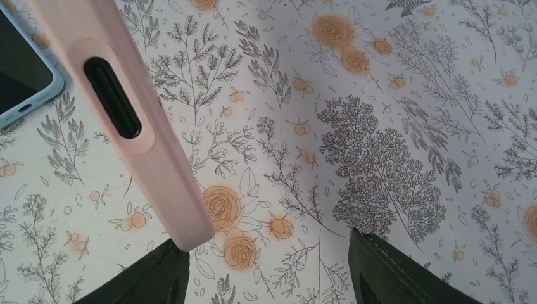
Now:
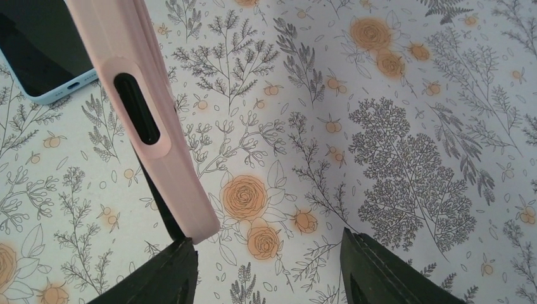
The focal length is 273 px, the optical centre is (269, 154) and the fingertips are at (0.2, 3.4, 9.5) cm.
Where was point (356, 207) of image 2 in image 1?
[331, 207]
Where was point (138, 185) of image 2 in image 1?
[106, 206]
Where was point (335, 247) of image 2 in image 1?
[312, 249]
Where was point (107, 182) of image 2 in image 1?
[72, 206]
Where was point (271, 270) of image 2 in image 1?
[251, 279]
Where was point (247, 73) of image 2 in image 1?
[211, 81]
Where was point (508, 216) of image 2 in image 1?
[476, 202]
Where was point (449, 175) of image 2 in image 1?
[419, 167]
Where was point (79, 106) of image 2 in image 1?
[34, 129]
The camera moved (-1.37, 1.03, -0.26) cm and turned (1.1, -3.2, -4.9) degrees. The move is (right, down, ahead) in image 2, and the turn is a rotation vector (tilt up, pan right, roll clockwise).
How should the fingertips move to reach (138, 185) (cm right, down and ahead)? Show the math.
Match in image 1: (106, 206)
Lens distortion: small, but the shift is too small to rely on once the turn is undone
Depth ≈ 23.3 cm
Right of the camera = (x - centre x) × depth / focal length = (138 - 269) × 23.3 / 273 = -11.2 cm
Down from the camera = (y - centre y) × depth / focal length = (185 - 154) × 23.3 / 273 = 2.6 cm
Offset = (right, down, depth) - fingertips = (-11.2, 2.6, 23.3) - (0.2, 3.4, 9.5) = (-11.4, -0.8, 13.8) cm
Between the fingers? no
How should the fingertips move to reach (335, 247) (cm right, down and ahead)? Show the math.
Match in image 1: (312, 249)
Lens distortion: small
Corrected for the turn = (312, 249) rotated by (-1.1, 3.2, 4.9) degrees = (319, 260)
Shift in x = 319 - 335 = -16 px
Pixels from centre = 319 - 269 = 50 px
Depth = (focal length × move right - pixels from centre × move ahead) / shift = (273 × (-1.37) - 50 × (-0.26)) / (-16) = (-374.01 - (-13)) / (-16) = -361.01 / (-16) = 22.6 cm
Right of the camera = (x - centre x) × depth / focal length = (335 - 269) × 22.6 / 273 = 5.5 cm
Down from the camera = (y - centre y) × depth / focal length = (247 - 154) × 22.6 / 273 = 7.7 cm
Offset = (right, down, depth) - fingertips = (5.5, 7.7, 22.6) - (0.2, 3.4, 9.5) = (5.3, 4.3, 13.1) cm
Between the fingers? no
